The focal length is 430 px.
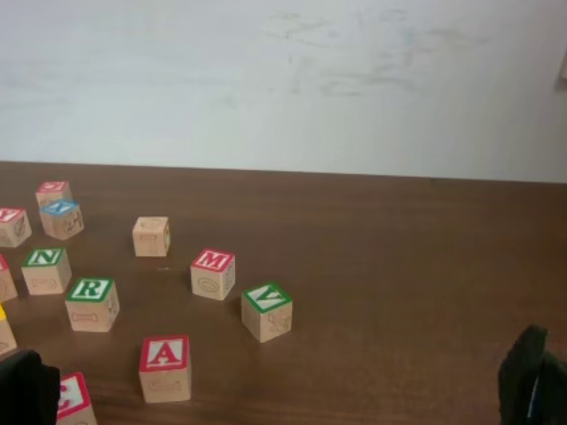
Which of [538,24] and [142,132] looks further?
[142,132]

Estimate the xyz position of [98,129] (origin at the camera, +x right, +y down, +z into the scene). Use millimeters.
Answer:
(-265, -119, 603)

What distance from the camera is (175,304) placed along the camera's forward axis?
366mm

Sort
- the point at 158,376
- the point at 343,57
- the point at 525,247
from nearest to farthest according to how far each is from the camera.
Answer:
the point at 158,376 < the point at 525,247 < the point at 343,57

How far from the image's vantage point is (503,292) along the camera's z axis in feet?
1.32

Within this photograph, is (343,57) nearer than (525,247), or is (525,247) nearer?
(525,247)

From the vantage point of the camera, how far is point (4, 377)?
7.3cm

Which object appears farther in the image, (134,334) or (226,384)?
(134,334)

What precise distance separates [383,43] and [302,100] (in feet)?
0.40

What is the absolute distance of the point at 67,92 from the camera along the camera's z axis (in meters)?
0.58

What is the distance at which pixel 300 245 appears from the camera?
18.03 inches

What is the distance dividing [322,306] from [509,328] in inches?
5.98

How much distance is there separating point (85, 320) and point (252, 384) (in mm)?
142

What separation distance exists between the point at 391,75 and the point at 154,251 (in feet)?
1.20

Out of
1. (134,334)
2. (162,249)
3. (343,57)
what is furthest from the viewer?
(343,57)

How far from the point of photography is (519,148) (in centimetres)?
60.1

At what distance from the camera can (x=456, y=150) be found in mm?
606

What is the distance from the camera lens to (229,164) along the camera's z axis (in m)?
0.62

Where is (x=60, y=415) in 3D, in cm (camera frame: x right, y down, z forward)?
(-12.7, 11.5, 23.4)

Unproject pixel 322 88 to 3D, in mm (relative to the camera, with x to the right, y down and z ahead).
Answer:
(49, -162, 569)

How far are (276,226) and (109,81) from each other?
0.31 metres

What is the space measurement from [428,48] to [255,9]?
0.713ft

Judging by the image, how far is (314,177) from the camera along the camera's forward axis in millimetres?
615
